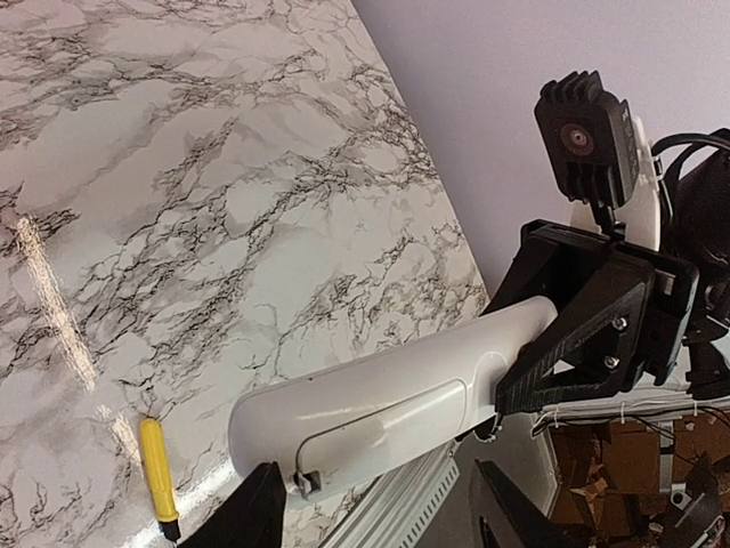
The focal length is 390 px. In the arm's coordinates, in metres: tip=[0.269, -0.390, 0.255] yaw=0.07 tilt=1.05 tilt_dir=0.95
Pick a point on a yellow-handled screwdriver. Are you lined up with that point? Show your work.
Yellow-handled screwdriver: at (151, 430)
Going straight down, the gripper lands at: (342, 476)
Error right in the image ≈ 0.001 m
Error up in the image ≈ -0.006 m (as if seen from straight overhead; perspective puts the point's pixel above the landing spot)
Image right, in the arm's axes = (cos(yaw), sin(yaw)) = (cos(0.07), sin(0.07)) = (0.998, 0.070)
Image up, in the arm's axes = (-sin(yaw), cos(yaw)) = (-0.070, 0.998)
Move = error right · image right + error up · image up = 0.001 · (0.998, 0.070) + (-0.006) · (-0.070, 0.998) = (0.001, -0.006) m
New position = tip + move = (0.269, -0.390) + (0.001, -0.006) = (0.270, -0.396) m
Length of the move = √(0.001² + (-0.006)²) = 0.006 m
Lined up (within 0.02 m)? 0.006 < 0.02, so yes
